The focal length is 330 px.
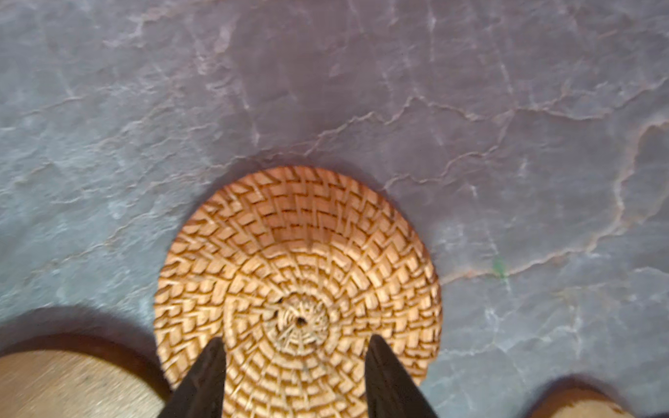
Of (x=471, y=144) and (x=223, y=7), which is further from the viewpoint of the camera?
(x=471, y=144)

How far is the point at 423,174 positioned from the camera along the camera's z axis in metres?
0.132

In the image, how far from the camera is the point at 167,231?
121mm

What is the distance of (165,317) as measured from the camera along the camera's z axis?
0.393 feet

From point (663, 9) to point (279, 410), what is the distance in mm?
206

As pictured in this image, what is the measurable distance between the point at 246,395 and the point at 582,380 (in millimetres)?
135

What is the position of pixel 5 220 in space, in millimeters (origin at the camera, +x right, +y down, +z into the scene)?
(-126, 5, 111)

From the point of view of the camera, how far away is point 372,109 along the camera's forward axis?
126mm

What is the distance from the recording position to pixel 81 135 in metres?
0.111

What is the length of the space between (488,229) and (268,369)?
99 mm

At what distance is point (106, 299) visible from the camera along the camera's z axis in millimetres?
121

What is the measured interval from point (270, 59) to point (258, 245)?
6.5 centimetres

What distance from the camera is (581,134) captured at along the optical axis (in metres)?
0.140

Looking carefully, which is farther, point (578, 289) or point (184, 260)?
point (578, 289)

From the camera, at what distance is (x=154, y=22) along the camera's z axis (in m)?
0.109

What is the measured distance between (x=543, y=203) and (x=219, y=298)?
0.427 ft

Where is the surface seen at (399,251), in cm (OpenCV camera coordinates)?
(2.3, 1.4, 12.9)

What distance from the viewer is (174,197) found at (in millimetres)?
119

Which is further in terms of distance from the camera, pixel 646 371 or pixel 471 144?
pixel 646 371

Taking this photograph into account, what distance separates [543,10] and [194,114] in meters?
0.138

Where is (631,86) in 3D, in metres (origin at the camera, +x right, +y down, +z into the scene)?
(0.113, -0.045, 0.140)
